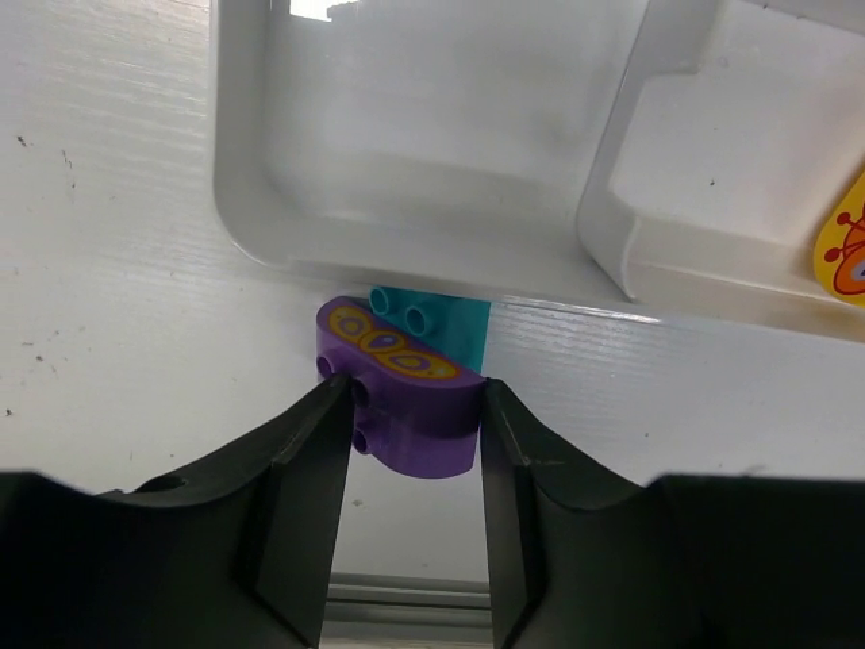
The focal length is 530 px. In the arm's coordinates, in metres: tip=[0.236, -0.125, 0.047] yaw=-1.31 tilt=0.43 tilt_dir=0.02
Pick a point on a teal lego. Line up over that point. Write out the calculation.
Teal lego: at (439, 318)
Spot straight below the gripper: (411, 388)
Error right in the image ≈ 0.009 m
Error up in the image ≈ 0.017 m
Image right, in the arm's axes = (cos(yaw), sin(yaw)) = (cos(-1.31), sin(-1.31)) = (0.258, -0.966)
Image up, in the arm's axes = (-sin(yaw), cos(yaw)) = (0.966, 0.258)
Move = error right × image right + error up × image up = 0.009 × (0.258, -0.966) + 0.017 × (0.966, 0.258) = (0.019, -0.004) m
Goal = tip + move = (0.236, -0.125) + (0.019, -0.004) = (0.255, -0.129) m
Length of the move = √(0.019² + (-0.004)²) = 0.019 m
Lined up already (within 0.02 m)? 0.019 < 0.02, so yes
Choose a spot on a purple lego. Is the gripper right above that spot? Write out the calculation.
Purple lego: at (402, 392)
Spot straight below the gripper: (411, 388)
Error right in the image ≈ -0.004 m
Error up in the image ≈ 0.006 m
Image right, in the arm's axes = (cos(yaw), sin(yaw)) = (cos(-1.31), sin(-1.31)) = (0.258, -0.966)
Image up, in the arm's axes = (-sin(yaw), cos(yaw)) = (0.966, 0.258)
Move = error right × image right + error up × image up = -0.004 × (0.258, -0.966) + 0.006 × (0.966, 0.258) = (0.005, 0.005) m
Goal = tip + move = (0.236, -0.125) + (0.005, 0.005) = (0.241, -0.120) m
Length of the move = √(0.005² + 0.005²) = 0.007 m
Lined up (within 0.02 m)? 0.007 < 0.02, so yes
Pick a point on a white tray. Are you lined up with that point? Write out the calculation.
White tray: at (272, 249)
Spot straight below the gripper: (411, 388)
Error right in the image ≈ -0.033 m
Error up in the image ≈ 0.042 m
Image right, in the arm's axes = (cos(yaw), sin(yaw)) = (cos(-1.31), sin(-1.31)) = (0.258, -0.966)
Image up, in the arm's axes = (-sin(yaw), cos(yaw)) = (0.966, 0.258)
Move = error right × image right + error up × image up = -0.033 × (0.258, -0.966) + 0.042 × (0.966, 0.258) = (0.032, 0.043) m
Goal = tip + move = (0.236, -0.125) + (0.032, 0.043) = (0.268, -0.082) m
Length of the move = √(0.032² + 0.043²) = 0.054 m
Lined up (within 0.02 m)? 0.054 ≥ 0.02, so no
